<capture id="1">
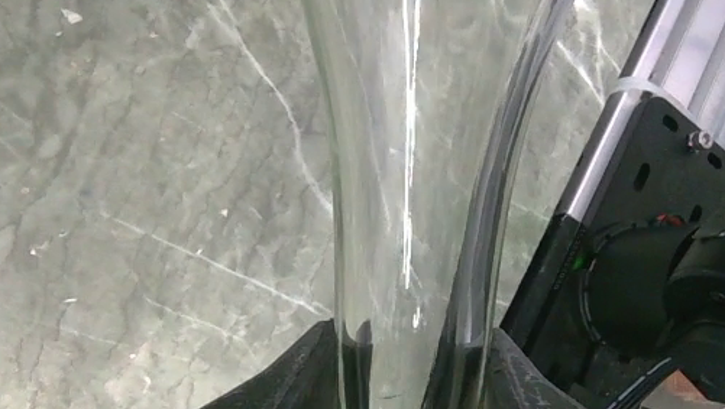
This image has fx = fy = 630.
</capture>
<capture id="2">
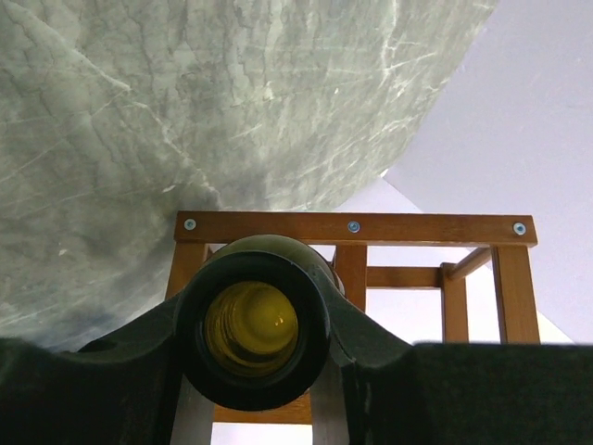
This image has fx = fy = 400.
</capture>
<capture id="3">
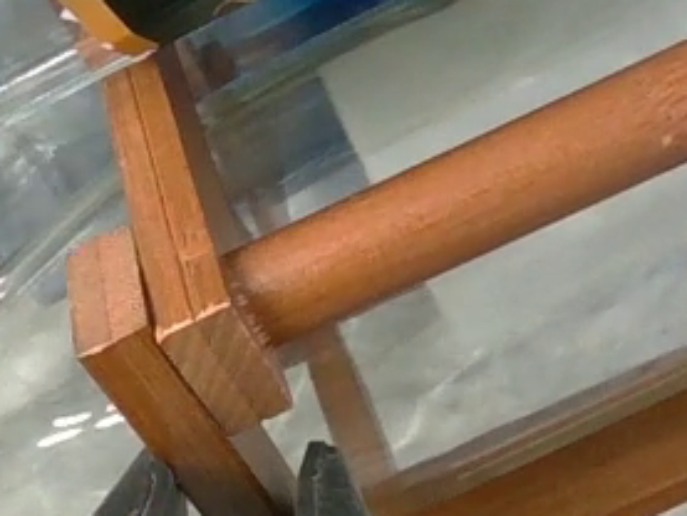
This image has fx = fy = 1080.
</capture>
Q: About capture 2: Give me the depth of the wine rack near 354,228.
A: Depth: 10.5 inches.
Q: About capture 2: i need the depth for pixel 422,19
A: Estimated at 13.1 inches.
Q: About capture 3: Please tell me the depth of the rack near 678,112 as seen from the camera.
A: 4.9 inches or so.
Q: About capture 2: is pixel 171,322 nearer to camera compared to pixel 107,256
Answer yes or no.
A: Yes
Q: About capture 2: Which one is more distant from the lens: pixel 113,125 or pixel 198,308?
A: That would be pixel 113,125.
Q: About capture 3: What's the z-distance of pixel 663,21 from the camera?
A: Looks like 6.3 inches.
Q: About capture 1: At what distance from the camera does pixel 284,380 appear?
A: 4.1 inches or so.
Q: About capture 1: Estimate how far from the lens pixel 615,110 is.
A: Around 12.2 inches.
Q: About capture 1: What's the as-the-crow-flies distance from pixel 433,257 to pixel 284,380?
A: I'd say 1.3 inches.
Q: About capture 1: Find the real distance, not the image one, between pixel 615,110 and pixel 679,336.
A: Roughly 5.8 inches.
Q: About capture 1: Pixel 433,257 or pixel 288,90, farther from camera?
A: My answer is pixel 288,90.
